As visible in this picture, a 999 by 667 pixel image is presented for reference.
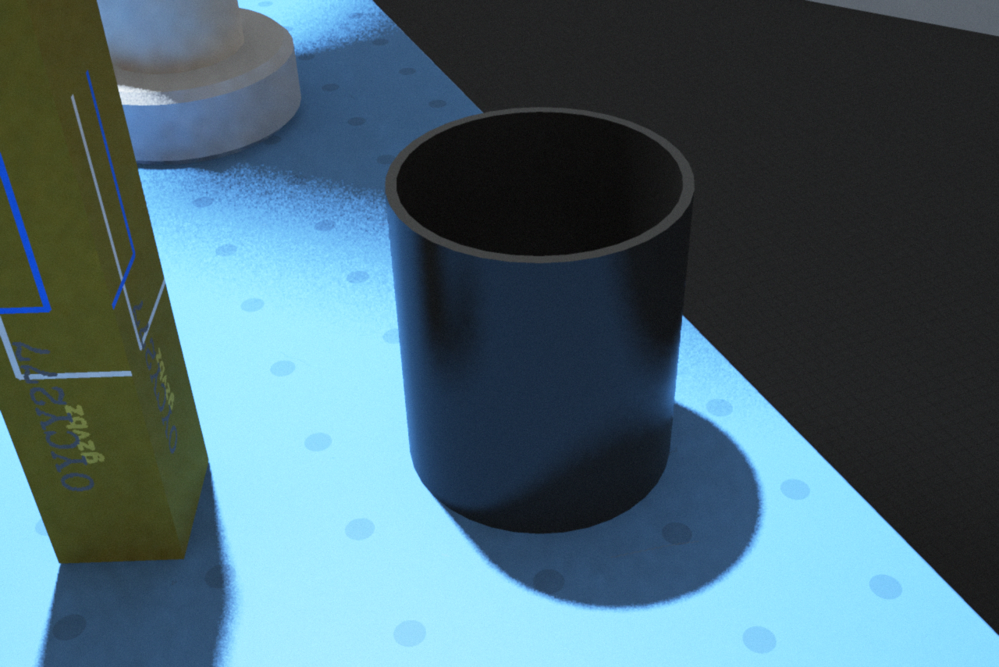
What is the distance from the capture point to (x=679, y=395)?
0.377 m

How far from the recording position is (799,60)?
97.36 inches

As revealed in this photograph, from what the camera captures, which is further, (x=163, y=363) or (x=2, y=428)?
(x=2, y=428)

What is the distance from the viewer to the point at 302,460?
0.356 m

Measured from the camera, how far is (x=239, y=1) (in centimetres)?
66.3

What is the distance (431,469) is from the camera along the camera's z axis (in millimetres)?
336

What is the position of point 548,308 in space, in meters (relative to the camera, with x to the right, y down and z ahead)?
(0.012, -0.006, 0.281)

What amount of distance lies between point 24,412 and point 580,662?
15.6cm

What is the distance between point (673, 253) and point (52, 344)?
156 mm

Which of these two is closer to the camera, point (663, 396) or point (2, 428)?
point (663, 396)

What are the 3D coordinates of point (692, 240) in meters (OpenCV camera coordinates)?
(0.325, -0.157, 1.918)

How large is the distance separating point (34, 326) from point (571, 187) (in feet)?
0.524

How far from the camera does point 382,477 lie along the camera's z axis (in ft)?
1.147

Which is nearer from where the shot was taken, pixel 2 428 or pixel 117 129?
pixel 117 129

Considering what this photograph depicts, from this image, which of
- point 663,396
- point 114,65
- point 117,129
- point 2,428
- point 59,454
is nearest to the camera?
point 117,129

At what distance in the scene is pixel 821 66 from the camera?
96.27 inches

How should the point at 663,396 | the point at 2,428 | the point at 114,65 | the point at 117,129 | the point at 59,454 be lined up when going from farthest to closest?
the point at 114,65
the point at 2,428
the point at 663,396
the point at 59,454
the point at 117,129

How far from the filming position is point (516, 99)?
235.2 cm

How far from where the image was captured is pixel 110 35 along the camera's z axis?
1.643ft

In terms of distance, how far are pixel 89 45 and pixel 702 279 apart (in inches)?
63.85

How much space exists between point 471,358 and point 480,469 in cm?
3.9

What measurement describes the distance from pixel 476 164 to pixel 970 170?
1960mm

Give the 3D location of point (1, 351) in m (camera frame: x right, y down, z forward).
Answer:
(-0.121, 0.004, 0.277)
